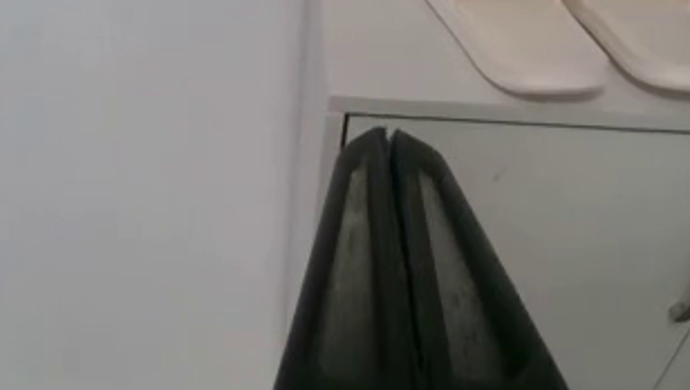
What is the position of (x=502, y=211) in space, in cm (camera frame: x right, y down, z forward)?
(7.8, 0.8, 36.1)

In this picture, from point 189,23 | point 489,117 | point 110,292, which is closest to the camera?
point 489,117

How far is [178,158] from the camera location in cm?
62.7

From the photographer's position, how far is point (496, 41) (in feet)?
1.11

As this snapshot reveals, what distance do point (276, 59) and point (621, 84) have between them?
0.30m

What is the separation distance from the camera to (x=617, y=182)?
0.36 meters

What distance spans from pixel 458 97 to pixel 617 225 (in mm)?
120

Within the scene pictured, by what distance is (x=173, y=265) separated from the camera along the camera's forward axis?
2.301 ft

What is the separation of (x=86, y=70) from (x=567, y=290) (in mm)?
401

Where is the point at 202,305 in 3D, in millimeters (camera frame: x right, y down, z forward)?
(-145, 112, 737)

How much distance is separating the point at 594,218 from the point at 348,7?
166 millimetres

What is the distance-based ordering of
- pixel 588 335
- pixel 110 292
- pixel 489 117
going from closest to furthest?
pixel 489 117, pixel 588 335, pixel 110 292

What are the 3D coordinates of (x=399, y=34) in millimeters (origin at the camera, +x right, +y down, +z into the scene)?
(27, -79, 357)

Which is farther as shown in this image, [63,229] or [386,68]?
[63,229]

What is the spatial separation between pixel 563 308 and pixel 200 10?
0.34 meters

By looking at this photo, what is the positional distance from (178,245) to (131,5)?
0.24 metres

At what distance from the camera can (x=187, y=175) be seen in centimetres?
63.9

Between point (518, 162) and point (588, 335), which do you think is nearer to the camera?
point (518, 162)

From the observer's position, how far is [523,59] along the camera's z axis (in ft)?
1.08

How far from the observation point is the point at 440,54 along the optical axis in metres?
0.34

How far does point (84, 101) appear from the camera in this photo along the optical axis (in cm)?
58.9

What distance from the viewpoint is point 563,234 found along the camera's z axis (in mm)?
374

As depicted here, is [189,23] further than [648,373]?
Yes
